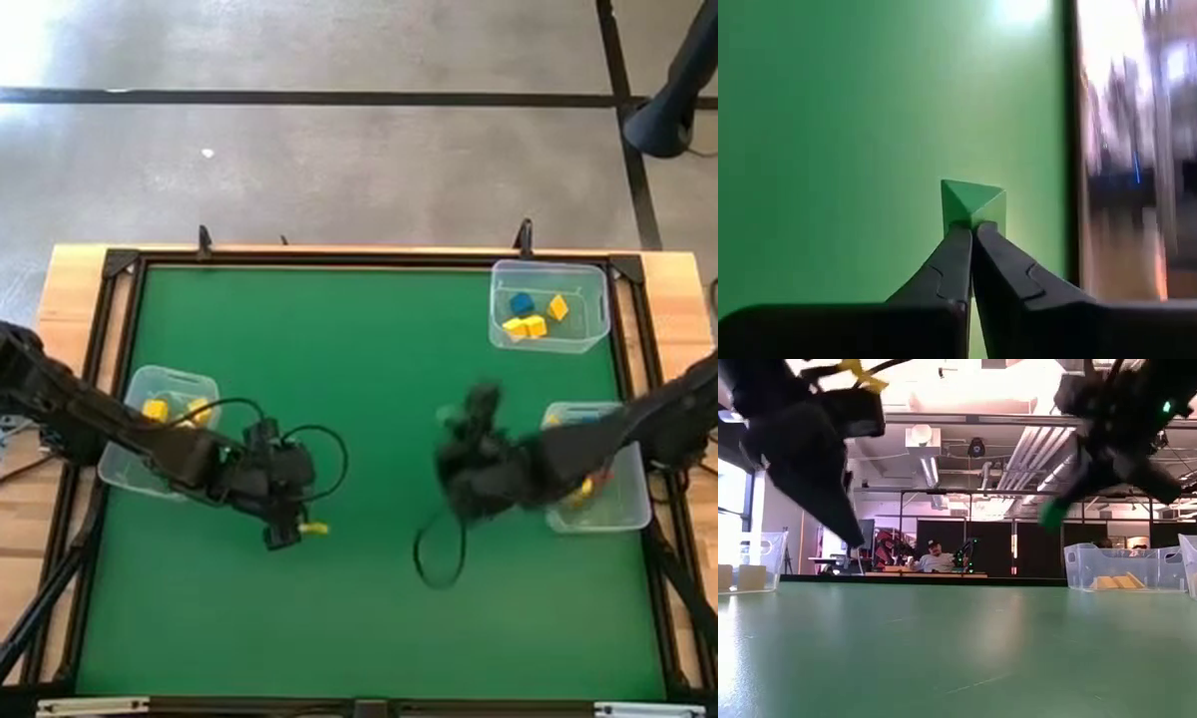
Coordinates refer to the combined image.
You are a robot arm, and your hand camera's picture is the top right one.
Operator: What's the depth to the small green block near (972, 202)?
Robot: about 10.6 centimeters
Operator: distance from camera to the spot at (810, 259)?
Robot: about 18.2 centimeters
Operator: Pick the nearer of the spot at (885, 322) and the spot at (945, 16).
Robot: the spot at (885, 322)
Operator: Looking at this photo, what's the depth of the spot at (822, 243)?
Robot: about 18.8 centimeters
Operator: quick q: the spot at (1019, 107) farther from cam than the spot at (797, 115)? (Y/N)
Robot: Y
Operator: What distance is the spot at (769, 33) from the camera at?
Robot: about 17.4 centimeters
